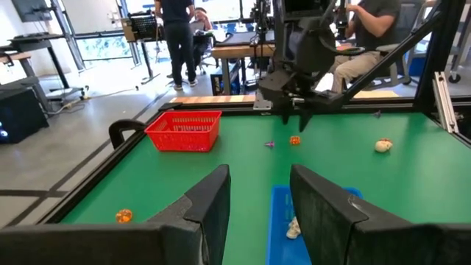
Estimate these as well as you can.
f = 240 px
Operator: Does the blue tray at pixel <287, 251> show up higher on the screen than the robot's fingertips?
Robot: no
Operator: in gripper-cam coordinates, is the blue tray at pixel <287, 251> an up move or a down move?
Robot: down
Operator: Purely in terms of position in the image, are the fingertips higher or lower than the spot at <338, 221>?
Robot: higher
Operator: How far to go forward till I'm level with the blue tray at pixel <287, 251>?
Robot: about 13.5 cm
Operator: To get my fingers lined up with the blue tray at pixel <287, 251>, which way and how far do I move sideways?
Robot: 5.2 cm to the right
